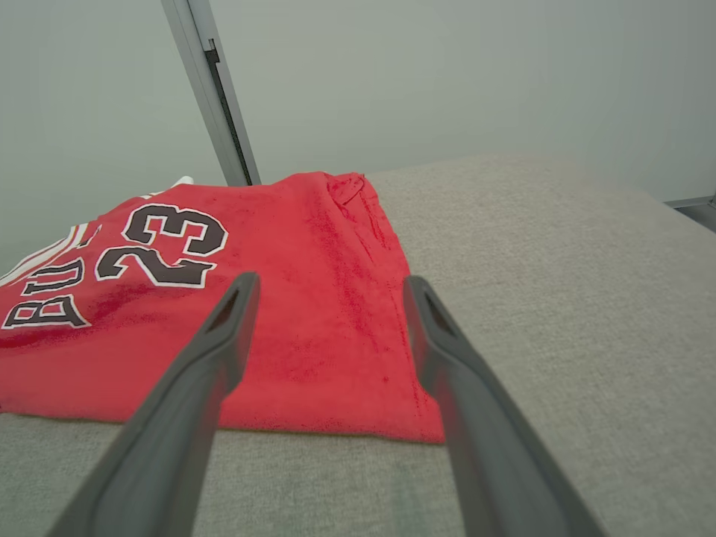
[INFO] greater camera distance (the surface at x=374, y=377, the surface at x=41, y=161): The surface at x=41, y=161
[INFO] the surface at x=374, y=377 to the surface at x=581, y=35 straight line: 68.6 cm
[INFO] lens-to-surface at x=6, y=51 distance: 50.2 cm
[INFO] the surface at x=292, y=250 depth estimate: 28.3 cm
